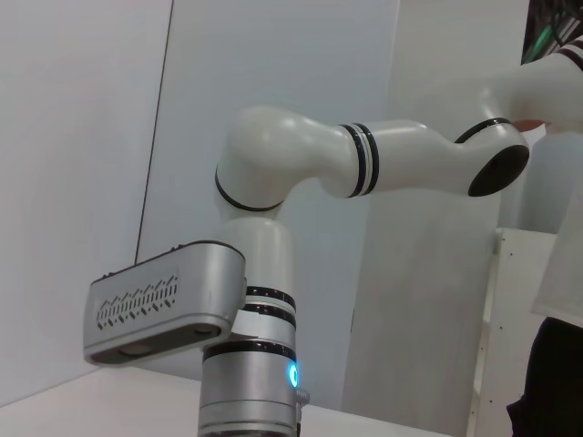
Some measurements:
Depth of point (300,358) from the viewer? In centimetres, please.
~94.3 centimetres
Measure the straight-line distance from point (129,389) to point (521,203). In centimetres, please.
~298.3 centimetres
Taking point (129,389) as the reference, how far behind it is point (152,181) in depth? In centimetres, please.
~13.0 centimetres
